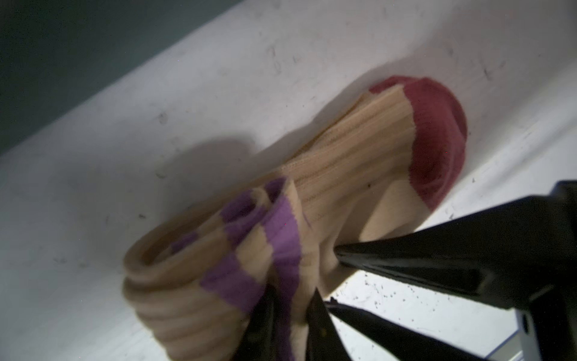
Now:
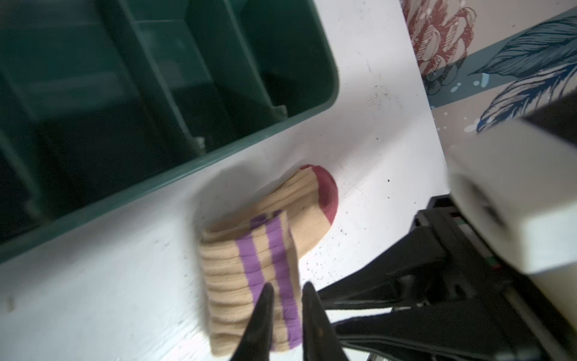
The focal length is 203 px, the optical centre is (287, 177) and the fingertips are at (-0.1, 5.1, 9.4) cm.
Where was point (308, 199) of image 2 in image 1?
[383, 167]
